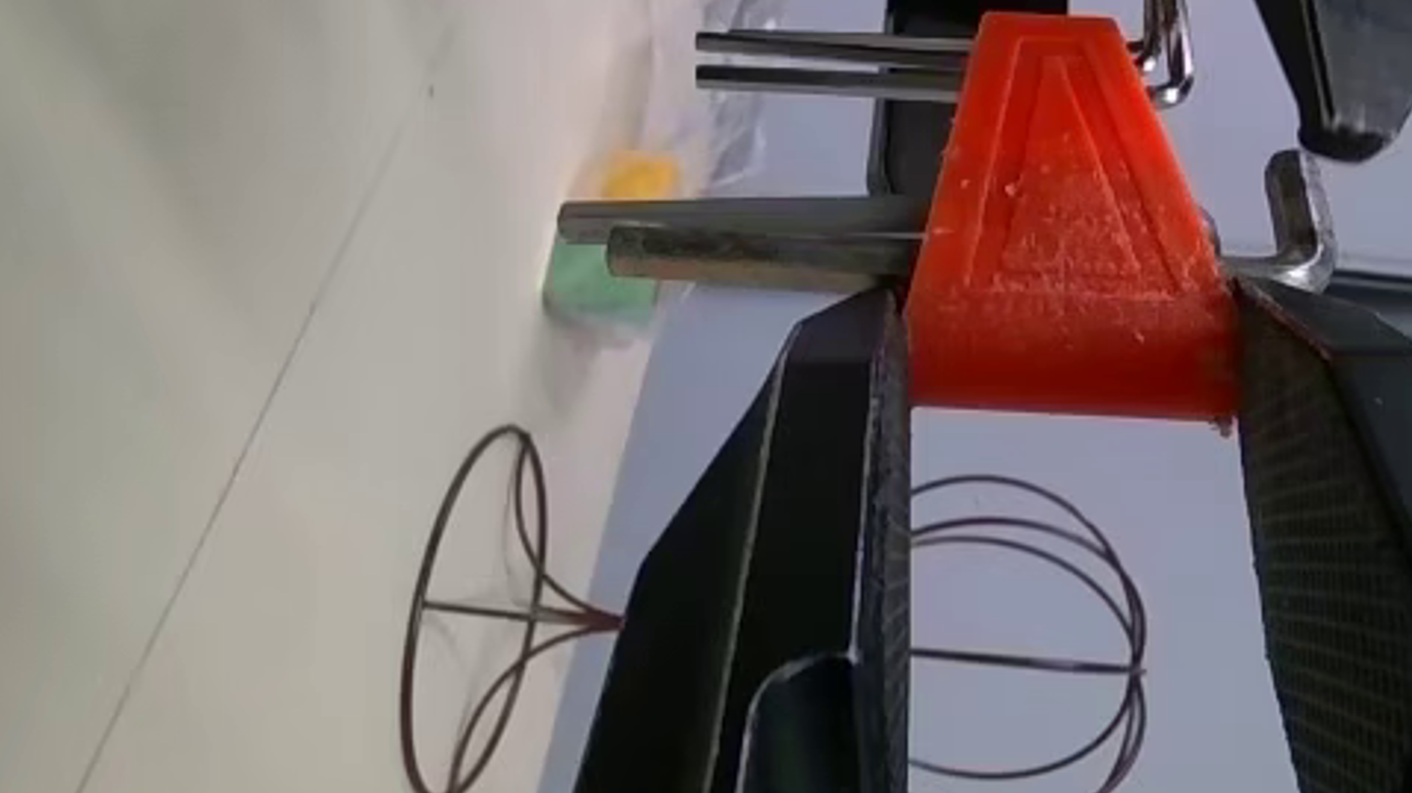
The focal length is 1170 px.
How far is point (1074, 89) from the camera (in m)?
0.112
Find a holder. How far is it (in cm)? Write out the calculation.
Position in the image: (1077, 249)
Endpoints: (932, 207), (1206, 222)
Apparent size = √((1206 − 932)² + (222 − 207)²) = 274 px
Real size ≈ 2.4 cm
Distance from the camera = focal length × real size ÷ apparent size = 1170 × 2.4 ÷ 274 = 10.2 cm
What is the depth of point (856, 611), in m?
0.063
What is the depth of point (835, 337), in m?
0.084
